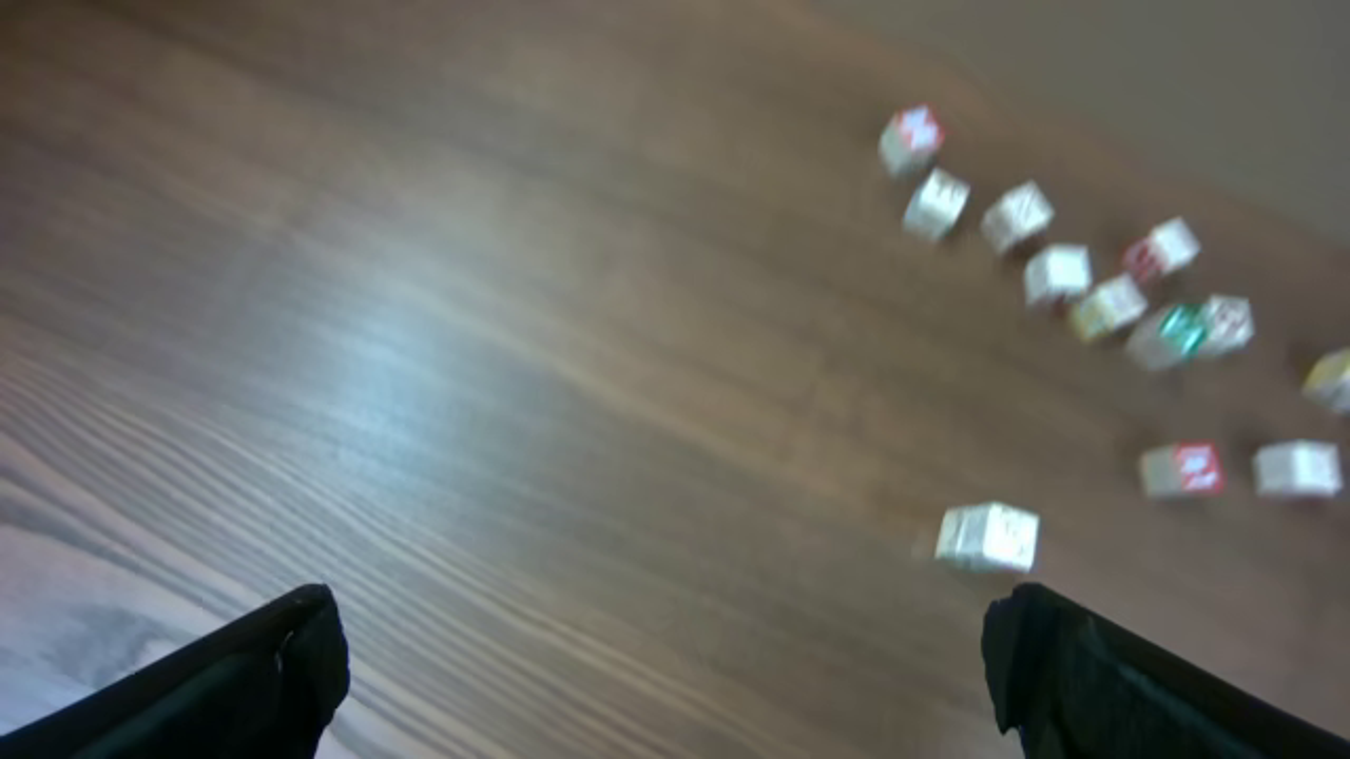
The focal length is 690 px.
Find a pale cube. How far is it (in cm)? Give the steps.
Position in the image: (939, 199)
Edge pixels: (922, 234), (950, 178)
Apparent size = √((950 − 922)² + (234 − 178)²) = 63 px
Actual size ≈ 4.4 cm
Distance from the camera = focal length × actual size ÷ apparent size = 690 × 4.4 ÷ 63 = 48.2 cm
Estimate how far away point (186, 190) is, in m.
0.464
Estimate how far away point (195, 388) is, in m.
0.424
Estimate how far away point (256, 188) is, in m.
0.470
